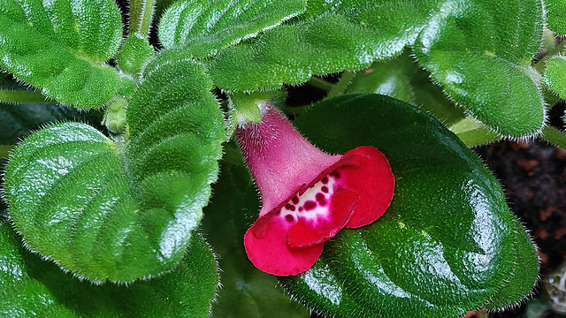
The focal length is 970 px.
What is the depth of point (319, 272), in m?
0.180
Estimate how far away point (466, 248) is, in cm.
16.9
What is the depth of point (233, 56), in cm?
16.2
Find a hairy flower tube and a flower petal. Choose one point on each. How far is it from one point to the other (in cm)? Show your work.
Hairy flower tube: at (307, 193), depth ≈ 17.6 cm
Flower petal: at (367, 183), depth ≈ 17.5 cm
Offset in the image plane ≈ 1.1 cm
Depth offset = 17.6 - 17.5 = 0.1 cm
Distance = √(offset in the image plane² + depth offset²) = √(1.1² + 0.1²) = 1.1 cm
